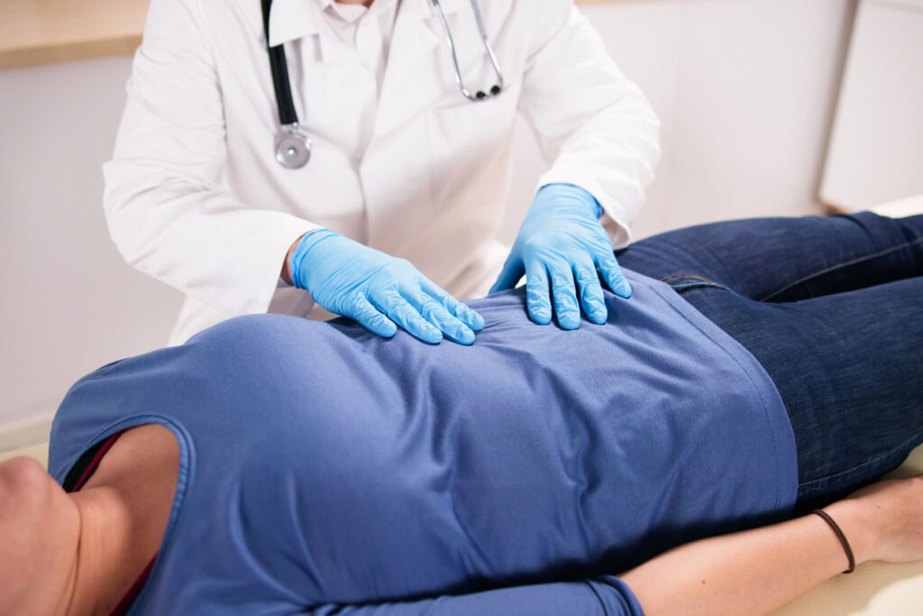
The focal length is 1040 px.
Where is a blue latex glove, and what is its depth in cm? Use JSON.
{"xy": [378, 290], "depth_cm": 104.9}
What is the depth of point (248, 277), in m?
1.14
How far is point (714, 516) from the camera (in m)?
0.96
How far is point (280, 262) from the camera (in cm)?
111.5
